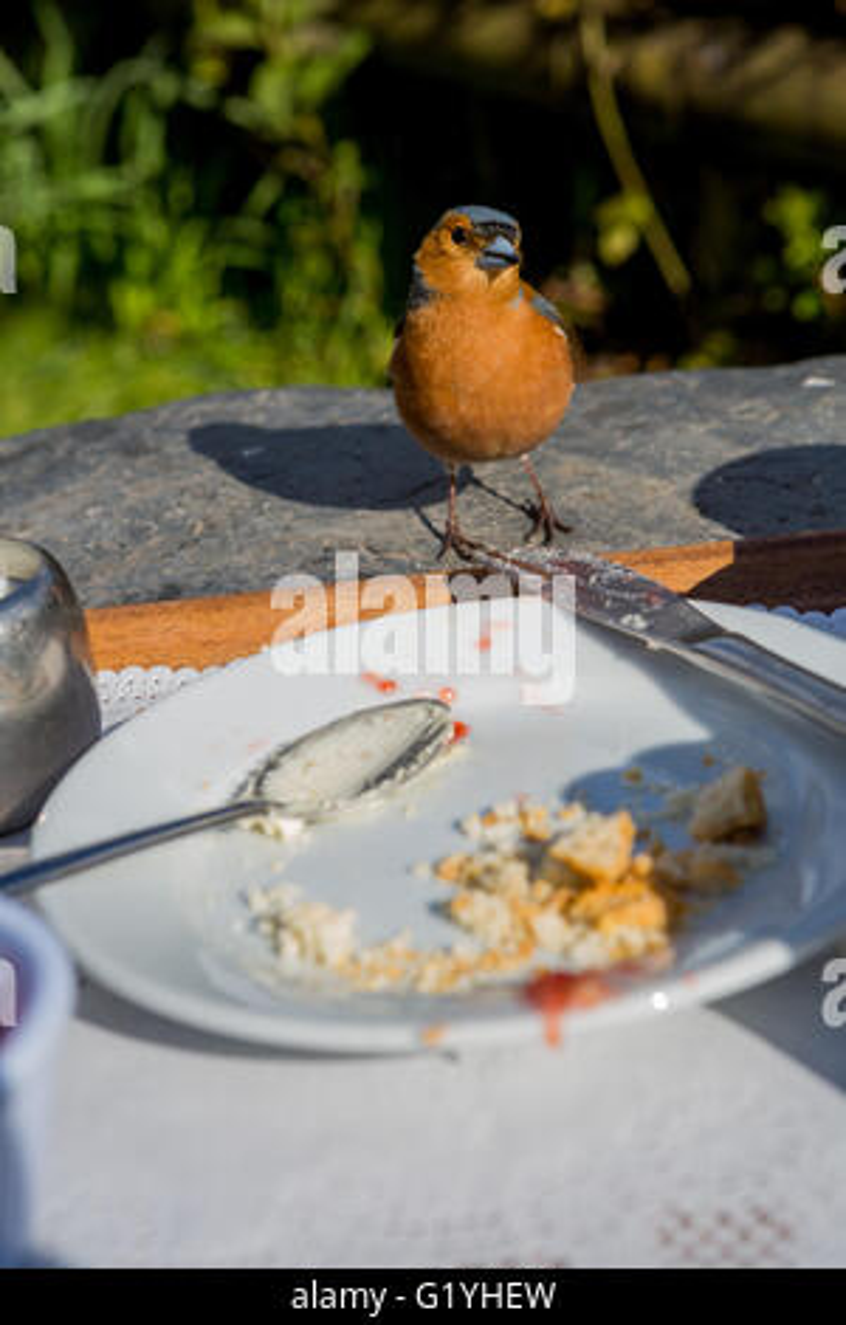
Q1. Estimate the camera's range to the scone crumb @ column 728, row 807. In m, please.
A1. The depth is 0.634 m.

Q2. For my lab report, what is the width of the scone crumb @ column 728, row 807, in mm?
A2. I'd estimate 16 mm.

